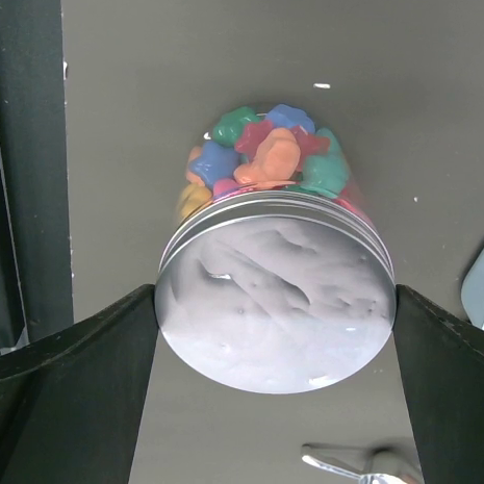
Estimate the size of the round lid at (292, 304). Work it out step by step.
True size ≈ 7.9 cm
Edge pixels: (156, 304), (395, 304)
Apparent size = 395 - 156 = 239 px
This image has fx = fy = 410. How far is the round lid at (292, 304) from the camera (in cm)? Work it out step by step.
Depth = focal length * true size / apparent size = 410 * 7.9 / 239 = 13.6 cm
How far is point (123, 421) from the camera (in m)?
0.108
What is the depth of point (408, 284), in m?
0.284
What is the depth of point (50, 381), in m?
0.075
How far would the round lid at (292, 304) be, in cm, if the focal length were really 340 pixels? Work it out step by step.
Depth = focal length * true size / apparent size = 340 * 7.9 / 239 = 11.2 cm
